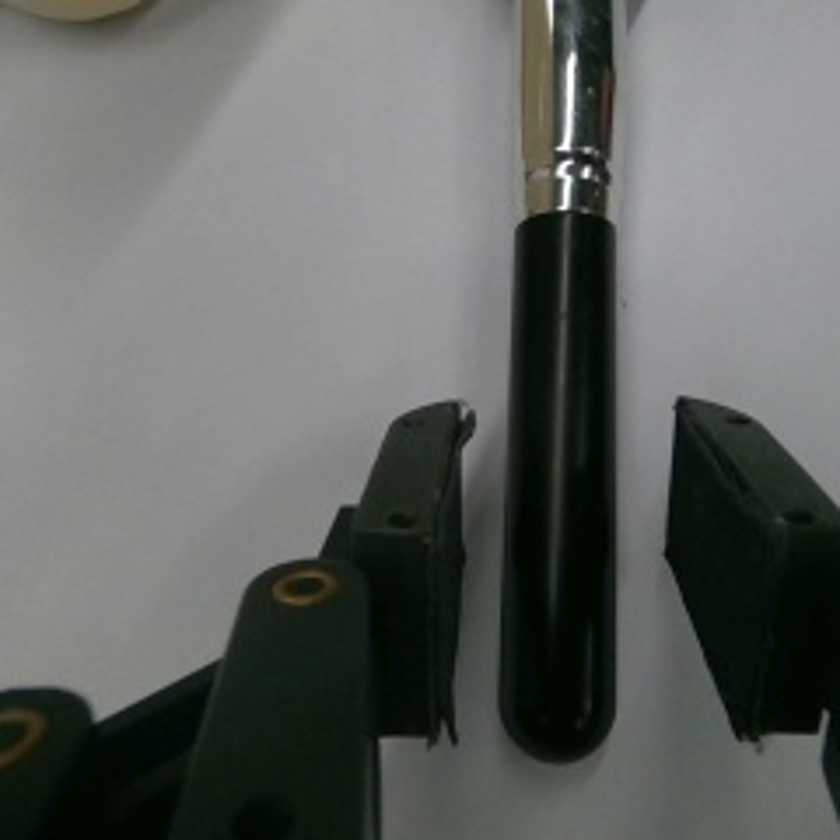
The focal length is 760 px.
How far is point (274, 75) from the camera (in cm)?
14.5
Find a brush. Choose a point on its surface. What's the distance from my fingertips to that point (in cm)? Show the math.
Where the fingertips would meet: pixel (555, 470), depth ≈ 11.4 cm
Brush: pixel (558, 509), depth ≈ 9.7 cm
Ahead = object depth - fingertip depth = 9.7 - 11.4 = -1.7 cm
Right of the fingertips ≈ -0.1 cm
Down from the fingertips ≈ 0.4 cm
Total distance = sqrt(ahead^2 + right^2 + down^2) = sqrt((-1.7)^2 + (-0.1)^2 + 0.4^2) = 1.7 cm
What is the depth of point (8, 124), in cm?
14.5
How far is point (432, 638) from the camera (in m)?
0.07
